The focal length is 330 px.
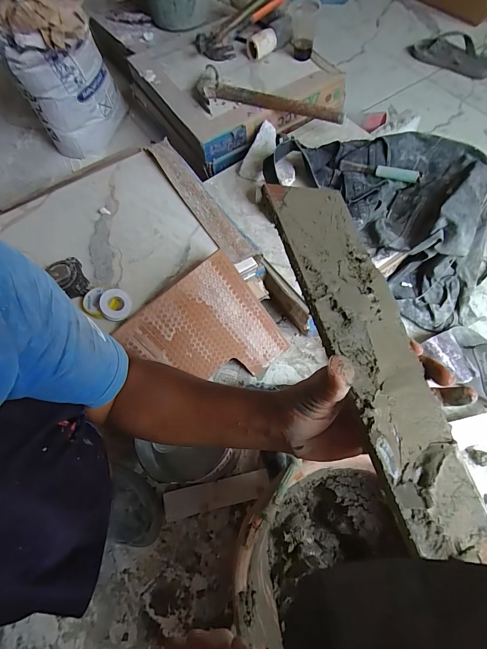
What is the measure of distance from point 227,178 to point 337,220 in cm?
53.7

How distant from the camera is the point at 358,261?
0.280 meters

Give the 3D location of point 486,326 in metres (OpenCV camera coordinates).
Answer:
(0.506, 0.006, 0.675)

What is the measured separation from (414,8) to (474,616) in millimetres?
1748

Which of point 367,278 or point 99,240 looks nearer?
point 367,278

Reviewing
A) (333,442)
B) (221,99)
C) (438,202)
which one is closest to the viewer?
(333,442)

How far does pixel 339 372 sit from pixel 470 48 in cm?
142.4

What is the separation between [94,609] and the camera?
1.659 feet

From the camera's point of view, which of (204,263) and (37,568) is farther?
(204,263)

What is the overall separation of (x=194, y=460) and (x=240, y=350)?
0.216 metres

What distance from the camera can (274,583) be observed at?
1.494 feet

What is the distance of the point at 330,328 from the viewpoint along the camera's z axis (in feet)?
0.779

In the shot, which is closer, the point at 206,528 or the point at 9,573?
the point at 9,573

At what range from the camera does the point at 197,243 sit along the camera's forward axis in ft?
2.085

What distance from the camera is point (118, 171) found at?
0.748m

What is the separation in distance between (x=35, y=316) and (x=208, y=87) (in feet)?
2.642

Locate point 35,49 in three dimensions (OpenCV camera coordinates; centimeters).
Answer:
(-49.1, -64.5, 80.4)

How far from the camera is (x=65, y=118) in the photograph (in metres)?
0.933

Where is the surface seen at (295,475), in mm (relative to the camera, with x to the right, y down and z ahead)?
(64, 187, 393)

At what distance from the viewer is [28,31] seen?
77.6cm

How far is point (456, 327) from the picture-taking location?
66.3 cm

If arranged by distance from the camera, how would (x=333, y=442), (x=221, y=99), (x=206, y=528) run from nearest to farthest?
(x=333, y=442)
(x=206, y=528)
(x=221, y=99)

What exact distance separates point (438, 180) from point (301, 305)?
368mm
